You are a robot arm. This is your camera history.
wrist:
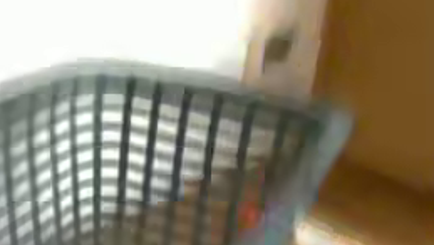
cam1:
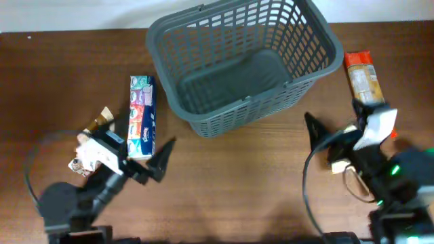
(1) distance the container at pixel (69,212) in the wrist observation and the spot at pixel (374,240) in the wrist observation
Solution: 17.8 inches
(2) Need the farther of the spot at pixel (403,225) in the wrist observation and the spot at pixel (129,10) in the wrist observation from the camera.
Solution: The spot at pixel (403,225) in the wrist observation
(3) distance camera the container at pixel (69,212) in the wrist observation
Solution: 24.4 inches
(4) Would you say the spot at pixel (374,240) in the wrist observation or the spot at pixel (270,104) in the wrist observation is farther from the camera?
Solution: The spot at pixel (374,240) in the wrist observation
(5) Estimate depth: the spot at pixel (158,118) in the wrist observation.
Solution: 24.4 inches
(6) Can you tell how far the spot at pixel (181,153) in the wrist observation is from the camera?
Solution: 24.5 inches
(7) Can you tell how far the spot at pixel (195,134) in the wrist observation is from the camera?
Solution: 24.0 inches
